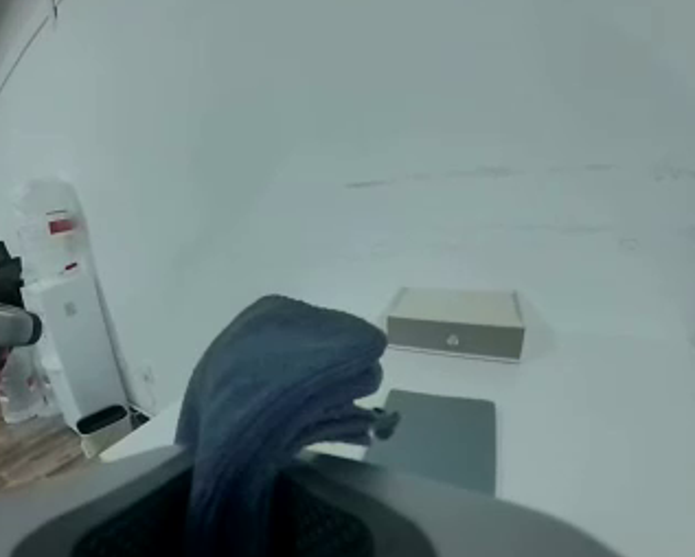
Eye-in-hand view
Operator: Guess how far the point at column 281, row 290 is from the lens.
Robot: about 0.829 meters
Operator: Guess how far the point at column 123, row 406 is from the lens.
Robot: about 1.217 meters
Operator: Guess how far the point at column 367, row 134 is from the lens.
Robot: about 0.651 meters
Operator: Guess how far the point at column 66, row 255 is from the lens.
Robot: about 1.041 meters
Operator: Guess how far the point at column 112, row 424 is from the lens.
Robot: about 1.100 meters
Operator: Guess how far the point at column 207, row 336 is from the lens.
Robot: about 0.977 meters
